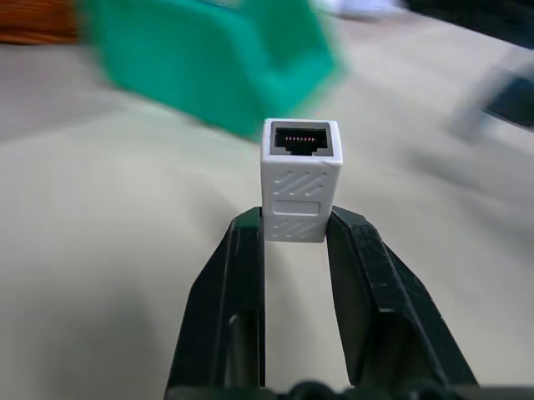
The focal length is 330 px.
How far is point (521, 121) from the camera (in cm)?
17.7
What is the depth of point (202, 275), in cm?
6.9
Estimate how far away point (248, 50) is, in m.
0.174
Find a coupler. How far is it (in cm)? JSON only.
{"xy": [301, 180], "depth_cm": 8.9}
